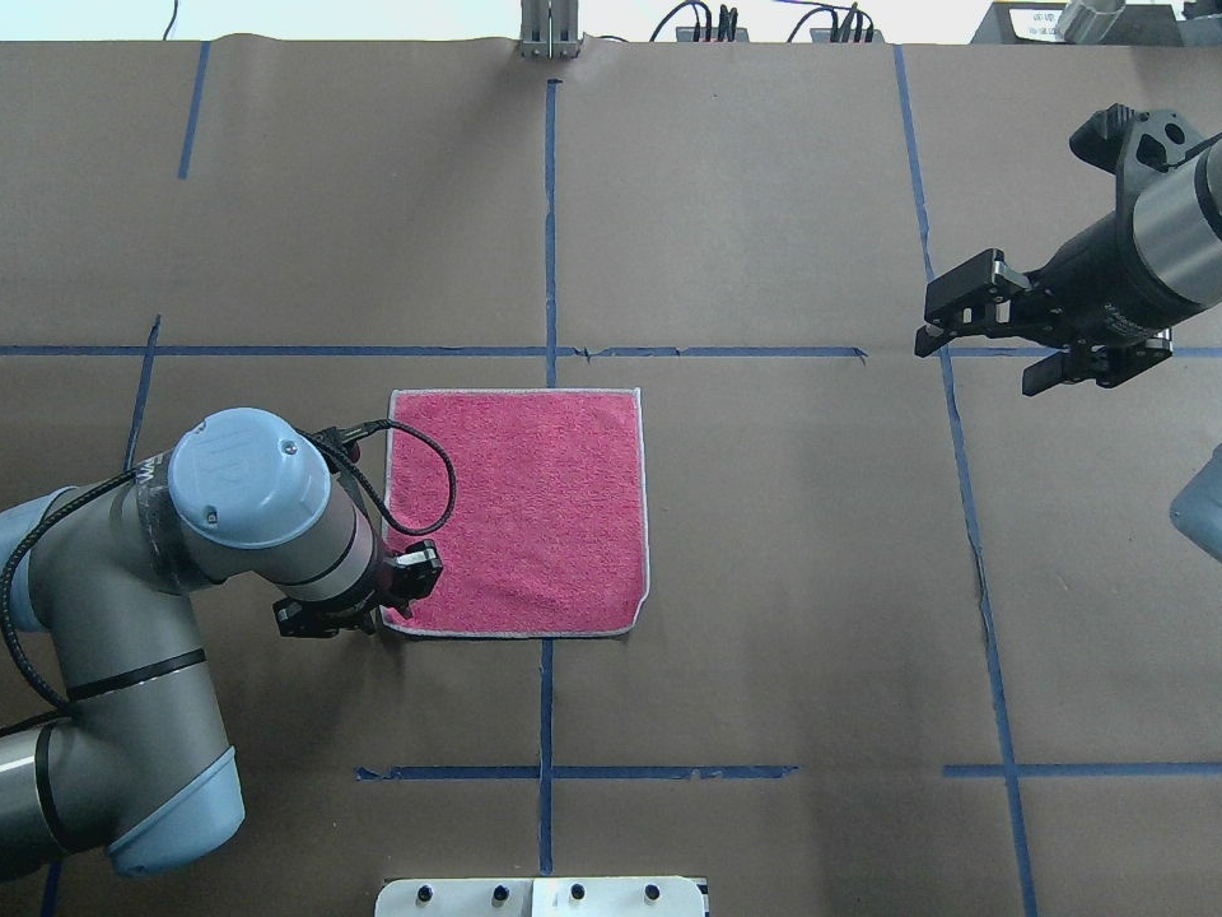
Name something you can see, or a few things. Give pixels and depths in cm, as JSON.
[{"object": "aluminium frame post", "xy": [549, 29], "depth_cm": 99.2}]
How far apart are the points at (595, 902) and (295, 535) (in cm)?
40.8
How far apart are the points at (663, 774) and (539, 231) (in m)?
0.556
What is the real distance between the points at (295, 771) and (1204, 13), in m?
1.421
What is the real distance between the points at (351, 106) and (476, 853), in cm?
79.0
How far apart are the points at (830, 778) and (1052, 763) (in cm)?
19.2
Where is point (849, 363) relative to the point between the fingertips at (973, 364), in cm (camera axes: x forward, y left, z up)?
23.9, 1.6, 2.6
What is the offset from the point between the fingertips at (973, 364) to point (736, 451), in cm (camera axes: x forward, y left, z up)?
20.2, 13.7, -6.2
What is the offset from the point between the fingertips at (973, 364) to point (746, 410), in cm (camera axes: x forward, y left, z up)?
22.1, 12.3, -2.2
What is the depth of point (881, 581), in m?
0.820
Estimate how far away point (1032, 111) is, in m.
1.013
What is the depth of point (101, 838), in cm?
48.9
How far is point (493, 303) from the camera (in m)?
0.917
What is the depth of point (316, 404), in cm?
87.8
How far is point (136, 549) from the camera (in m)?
0.492
